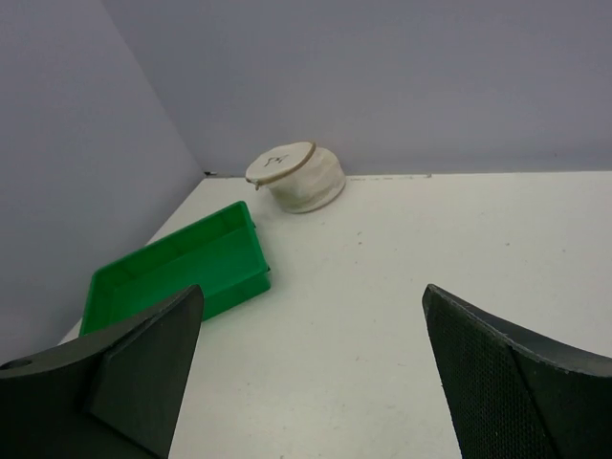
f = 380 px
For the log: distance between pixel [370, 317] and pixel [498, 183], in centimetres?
36.0
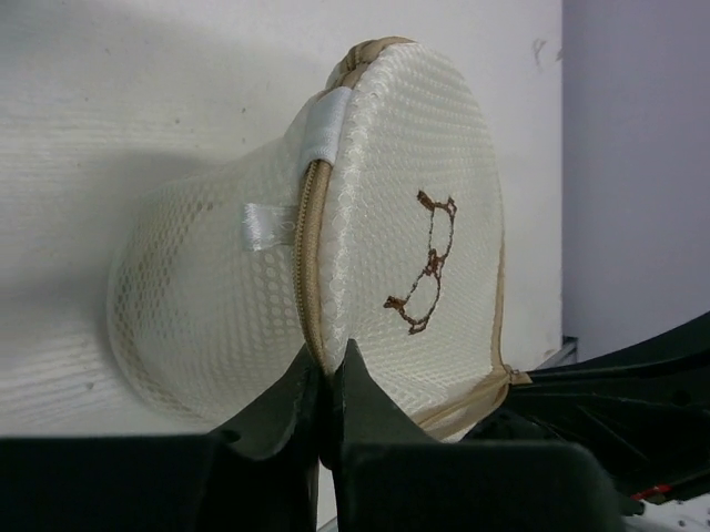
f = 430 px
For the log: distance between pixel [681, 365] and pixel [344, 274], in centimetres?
20.3
